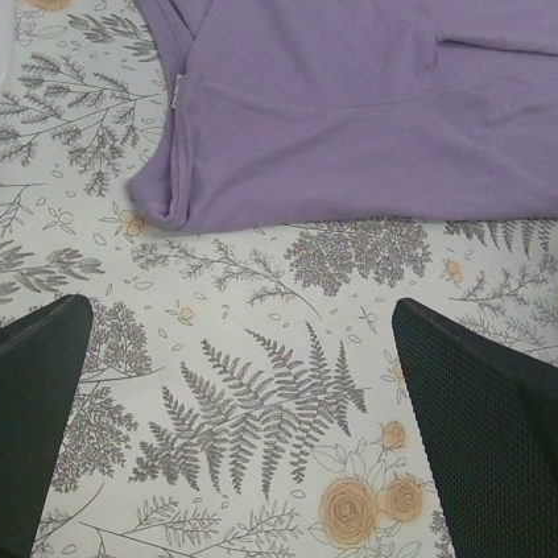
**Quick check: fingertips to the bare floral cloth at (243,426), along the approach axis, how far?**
35 millimeters

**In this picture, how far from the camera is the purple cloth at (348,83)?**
406 millimeters

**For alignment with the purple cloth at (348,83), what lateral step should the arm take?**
83 millimeters to the right

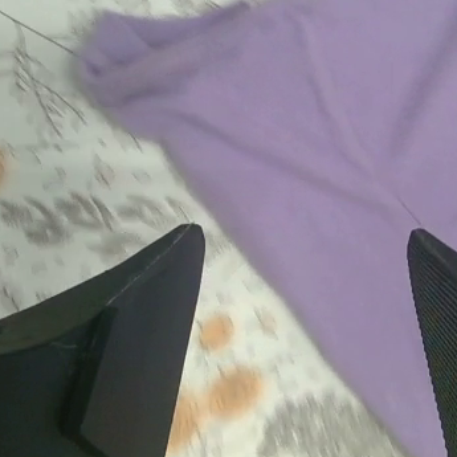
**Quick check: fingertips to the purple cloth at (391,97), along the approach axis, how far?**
140 millimeters

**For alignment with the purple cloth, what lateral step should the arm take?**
49 millimeters to the right

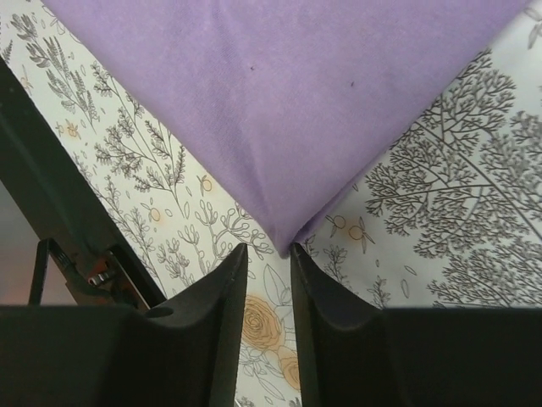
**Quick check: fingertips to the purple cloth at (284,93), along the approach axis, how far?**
46 millimeters

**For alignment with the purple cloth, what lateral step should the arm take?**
7 millimeters to the right

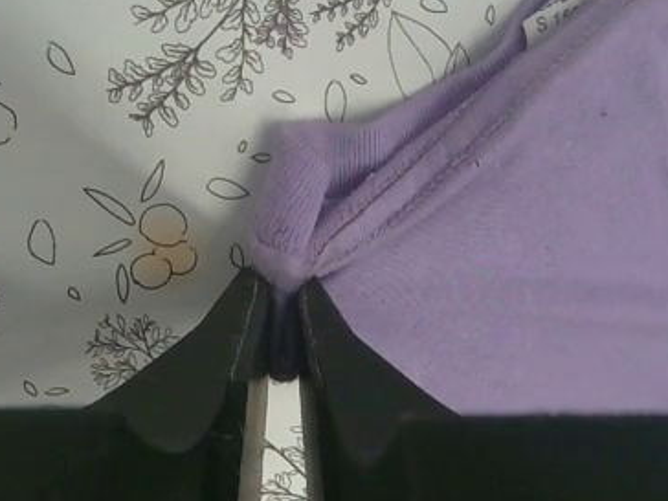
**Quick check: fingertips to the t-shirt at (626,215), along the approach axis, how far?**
28 millimeters

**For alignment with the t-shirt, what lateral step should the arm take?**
84 millimeters to the right

